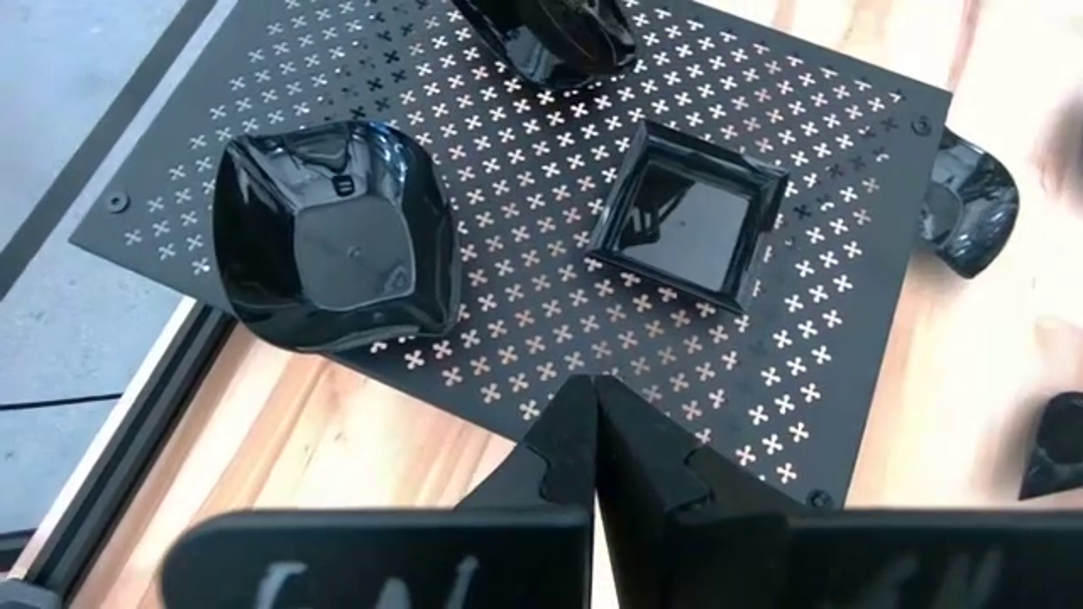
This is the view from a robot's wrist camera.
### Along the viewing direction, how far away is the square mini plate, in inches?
8.5 in

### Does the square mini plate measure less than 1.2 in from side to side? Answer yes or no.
No

